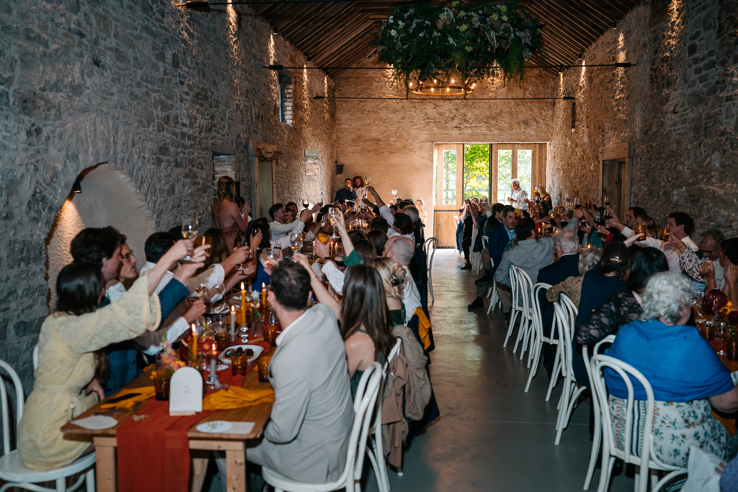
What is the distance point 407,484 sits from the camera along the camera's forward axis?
125 inches

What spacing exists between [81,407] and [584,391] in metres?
3.74

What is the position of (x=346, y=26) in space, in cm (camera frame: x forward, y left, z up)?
(1209, 49, 481)

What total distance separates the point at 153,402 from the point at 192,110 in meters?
5.08

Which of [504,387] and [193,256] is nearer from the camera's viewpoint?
[193,256]

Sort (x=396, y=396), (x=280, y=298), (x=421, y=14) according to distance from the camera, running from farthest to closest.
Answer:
(x=421, y=14) → (x=396, y=396) → (x=280, y=298)

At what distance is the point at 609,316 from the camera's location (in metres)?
2.99

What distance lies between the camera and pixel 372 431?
9.29 feet

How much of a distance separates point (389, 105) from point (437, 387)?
11719 mm

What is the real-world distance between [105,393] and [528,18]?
5279 mm

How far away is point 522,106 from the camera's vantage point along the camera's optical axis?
1506 centimetres

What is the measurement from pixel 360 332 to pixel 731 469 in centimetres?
153

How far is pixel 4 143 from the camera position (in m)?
3.45

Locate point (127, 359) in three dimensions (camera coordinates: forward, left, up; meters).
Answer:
(2.89, 1.26, -0.59)

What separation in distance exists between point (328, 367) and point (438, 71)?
6.06 metres

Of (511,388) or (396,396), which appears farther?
(511,388)

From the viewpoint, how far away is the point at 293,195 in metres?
11.7

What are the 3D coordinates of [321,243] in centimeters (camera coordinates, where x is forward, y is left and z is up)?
(368, 32, 2)

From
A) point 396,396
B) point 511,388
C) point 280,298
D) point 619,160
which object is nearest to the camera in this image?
point 280,298

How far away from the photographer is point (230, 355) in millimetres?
2998

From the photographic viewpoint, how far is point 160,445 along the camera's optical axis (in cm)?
211

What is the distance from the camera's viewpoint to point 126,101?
16.7 ft

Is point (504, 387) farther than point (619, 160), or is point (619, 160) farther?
point (619, 160)
